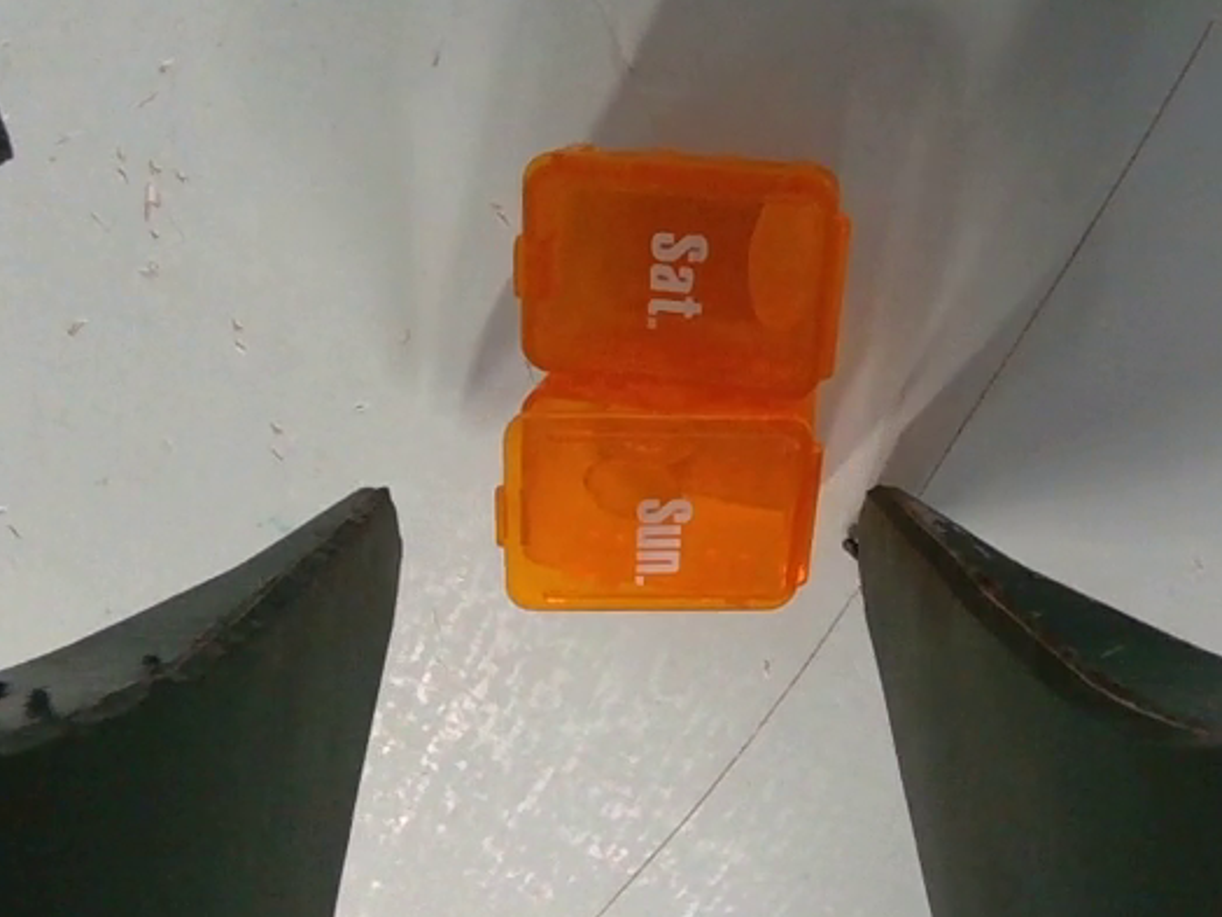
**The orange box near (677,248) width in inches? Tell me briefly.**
It's about 1.3 inches across.

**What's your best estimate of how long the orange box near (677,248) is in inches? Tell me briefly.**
It measures roughly 2.2 inches.

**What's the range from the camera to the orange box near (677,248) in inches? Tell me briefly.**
4.7 inches or so.

